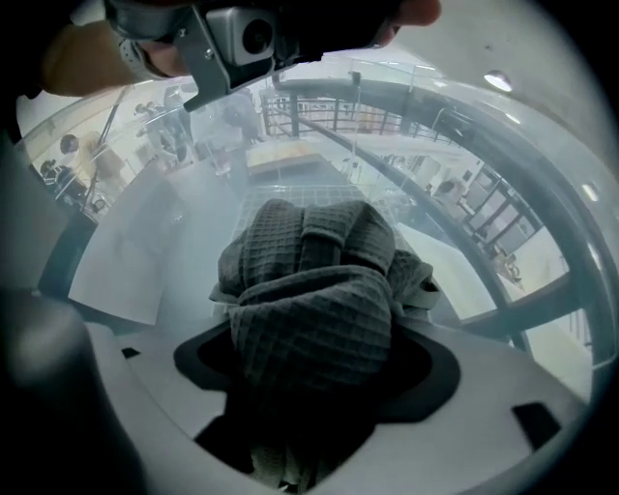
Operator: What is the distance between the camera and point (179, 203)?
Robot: Around 0.361 meters
